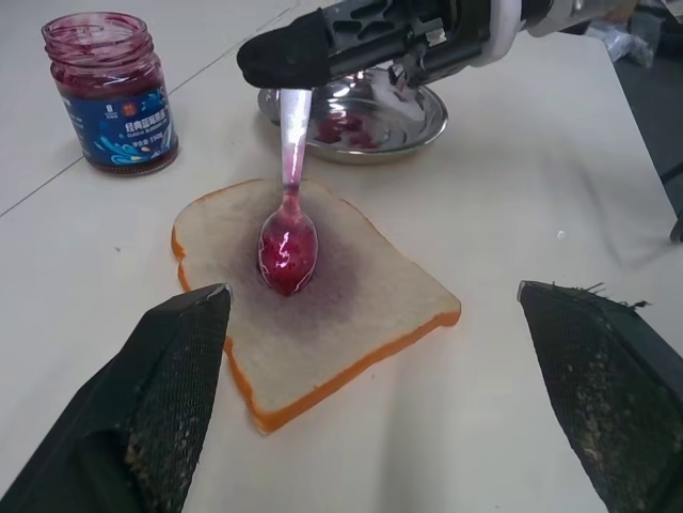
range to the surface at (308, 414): 16.5 centimetres
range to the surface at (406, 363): 18.5 centimetres
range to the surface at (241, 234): 22.1 centimetres
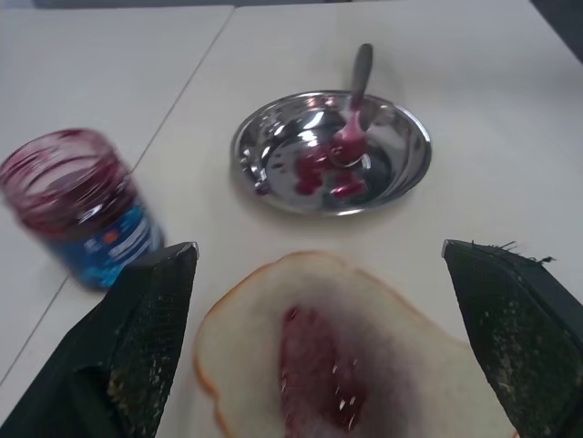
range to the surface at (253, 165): 25.8 centimetres
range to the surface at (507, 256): 7.8 centimetres
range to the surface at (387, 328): 17.4 centimetres
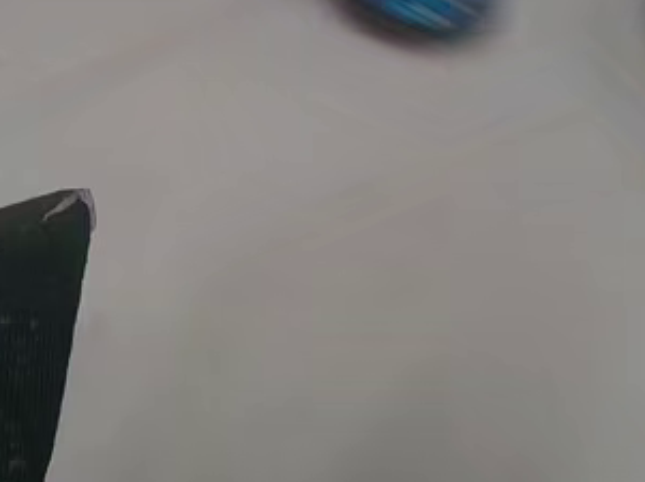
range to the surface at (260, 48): 22.5 centimetres
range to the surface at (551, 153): 21.8 centimetres
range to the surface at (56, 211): 9.1 centimetres
